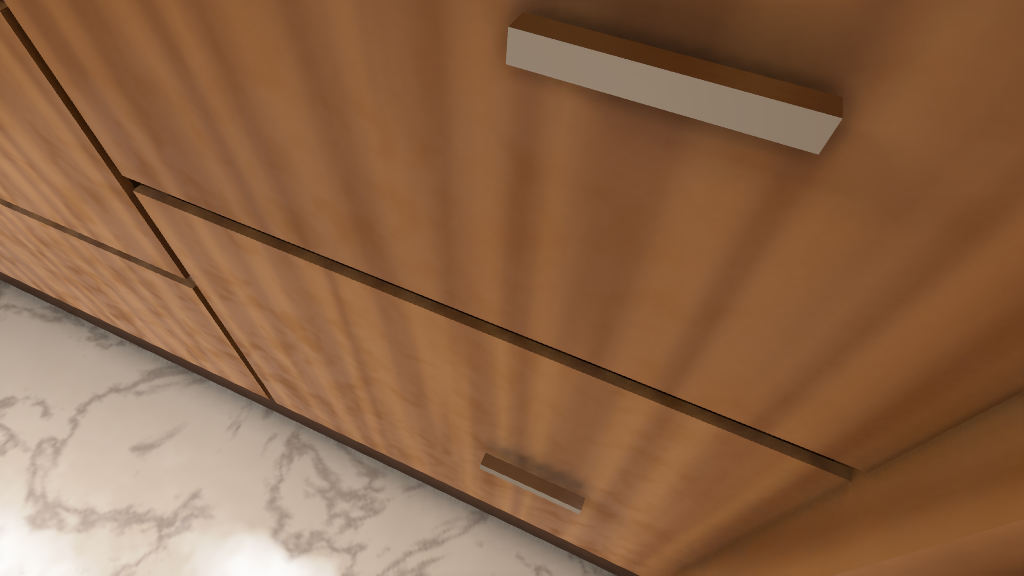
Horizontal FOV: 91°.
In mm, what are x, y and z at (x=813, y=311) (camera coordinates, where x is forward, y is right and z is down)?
(217, 130, 10)

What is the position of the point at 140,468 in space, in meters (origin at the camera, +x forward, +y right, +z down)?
(0.758, -0.559, 0.272)

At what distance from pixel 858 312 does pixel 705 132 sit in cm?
10.3

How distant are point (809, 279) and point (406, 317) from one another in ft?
0.846

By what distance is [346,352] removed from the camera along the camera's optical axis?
464mm

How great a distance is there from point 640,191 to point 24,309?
117.2 centimetres

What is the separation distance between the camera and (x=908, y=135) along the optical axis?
154 mm

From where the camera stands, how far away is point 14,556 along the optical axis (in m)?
0.678

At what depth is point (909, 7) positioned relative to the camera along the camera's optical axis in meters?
0.133

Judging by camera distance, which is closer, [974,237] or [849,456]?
[974,237]

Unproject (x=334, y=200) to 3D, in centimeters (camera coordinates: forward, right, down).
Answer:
(29.9, -10.5, -5.2)

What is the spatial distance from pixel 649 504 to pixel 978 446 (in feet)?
0.867

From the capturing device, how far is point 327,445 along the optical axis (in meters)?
0.799

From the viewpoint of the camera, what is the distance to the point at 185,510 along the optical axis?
28.63 inches

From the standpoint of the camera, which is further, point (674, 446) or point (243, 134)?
point (674, 446)

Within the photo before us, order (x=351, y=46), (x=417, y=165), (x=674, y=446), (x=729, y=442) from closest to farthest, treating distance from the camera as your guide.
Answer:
(x=351, y=46)
(x=417, y=165)
(x=729, y=442)
(x=674, y=446)

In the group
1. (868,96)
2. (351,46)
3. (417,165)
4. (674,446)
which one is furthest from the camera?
(674,446)

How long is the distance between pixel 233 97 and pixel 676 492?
15.93 inches

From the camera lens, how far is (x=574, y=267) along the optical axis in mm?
258

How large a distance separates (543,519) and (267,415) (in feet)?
1.630

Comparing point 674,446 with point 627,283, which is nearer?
point 627,283

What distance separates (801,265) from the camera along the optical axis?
0.203m

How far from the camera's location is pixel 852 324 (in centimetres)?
21.4
